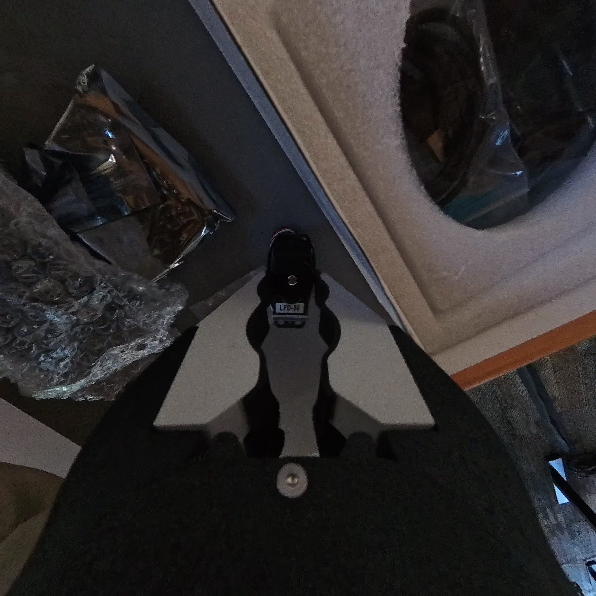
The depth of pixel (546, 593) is 39 millimetres.
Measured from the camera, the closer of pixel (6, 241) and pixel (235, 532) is pixel (235, 532).
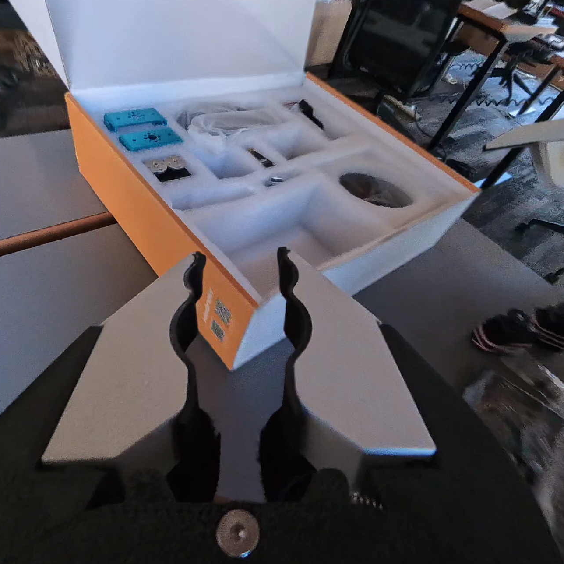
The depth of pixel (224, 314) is 243 millimetres.
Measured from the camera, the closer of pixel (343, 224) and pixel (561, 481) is pixel (561, 481).
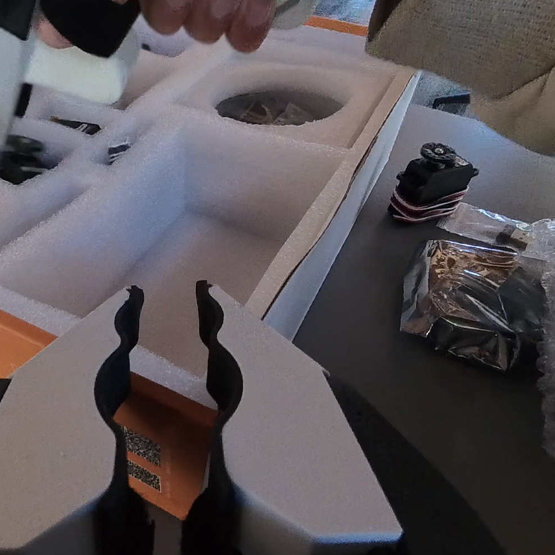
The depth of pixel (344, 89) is 333 millimetres.
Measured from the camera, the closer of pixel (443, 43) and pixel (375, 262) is pixel (443, 43).
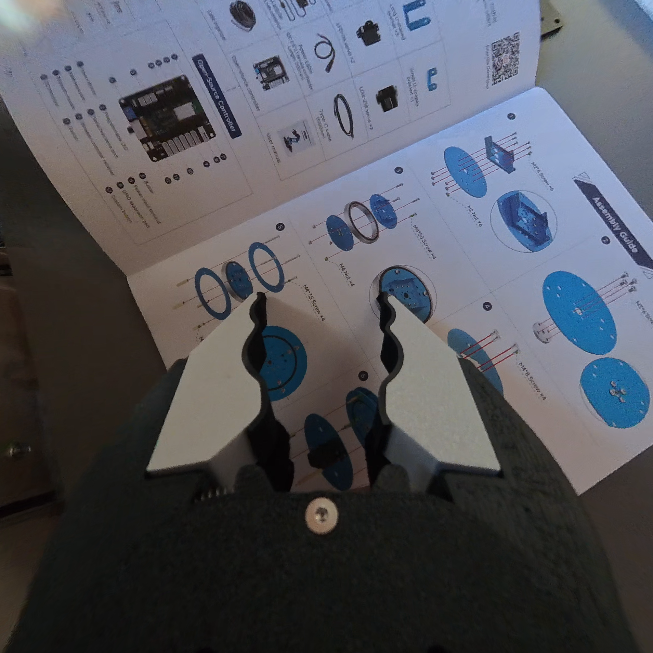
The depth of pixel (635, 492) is 136 millimetres.
